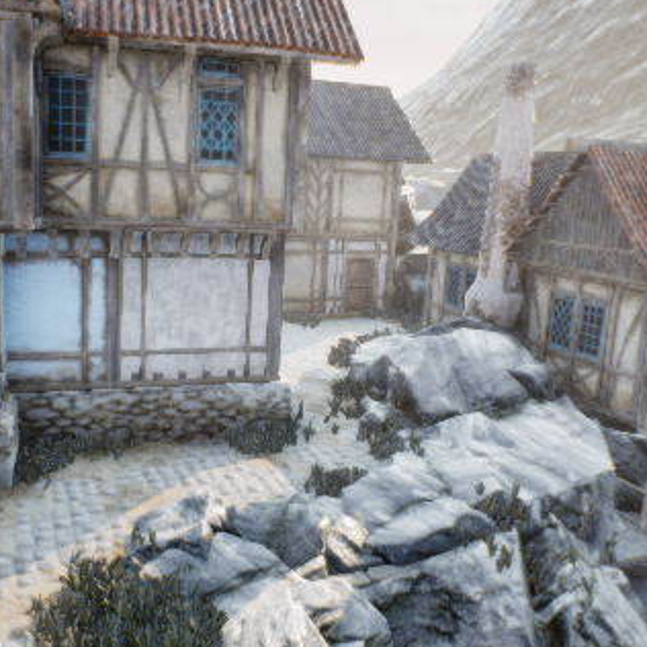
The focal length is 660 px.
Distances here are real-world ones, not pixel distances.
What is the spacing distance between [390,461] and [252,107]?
6.57m

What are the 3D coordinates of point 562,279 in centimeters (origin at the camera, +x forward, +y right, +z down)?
(1645, 573, -115)

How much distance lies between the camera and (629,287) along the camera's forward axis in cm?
1473

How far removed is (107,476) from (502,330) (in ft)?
35.6

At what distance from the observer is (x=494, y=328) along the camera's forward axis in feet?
56.9

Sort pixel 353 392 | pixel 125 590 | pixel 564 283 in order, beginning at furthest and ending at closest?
pixel 564 283 → pixel 353 392 → pixel 125 590

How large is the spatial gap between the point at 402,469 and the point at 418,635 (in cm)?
313

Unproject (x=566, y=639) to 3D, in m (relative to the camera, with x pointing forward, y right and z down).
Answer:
(8.90, 3.03, 3.98)

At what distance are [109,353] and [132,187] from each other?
305 cm

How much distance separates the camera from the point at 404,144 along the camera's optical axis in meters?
24.5

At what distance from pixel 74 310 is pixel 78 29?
4656 mm

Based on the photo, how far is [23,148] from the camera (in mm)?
8837

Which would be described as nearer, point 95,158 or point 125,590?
point 125,590

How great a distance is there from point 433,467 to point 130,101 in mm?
7932

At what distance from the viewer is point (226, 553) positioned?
8128mm

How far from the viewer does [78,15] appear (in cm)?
947

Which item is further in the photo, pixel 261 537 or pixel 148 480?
pixel 148 480

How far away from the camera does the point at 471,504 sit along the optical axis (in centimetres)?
1004

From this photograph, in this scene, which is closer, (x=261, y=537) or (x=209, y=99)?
(x=261, y=537)

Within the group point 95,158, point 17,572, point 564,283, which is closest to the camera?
point 17,572

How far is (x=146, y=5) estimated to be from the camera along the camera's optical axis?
10.1 meters

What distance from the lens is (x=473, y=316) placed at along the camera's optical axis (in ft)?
59.3

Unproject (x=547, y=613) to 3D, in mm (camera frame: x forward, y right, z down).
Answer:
(9311, 2940, 3826)
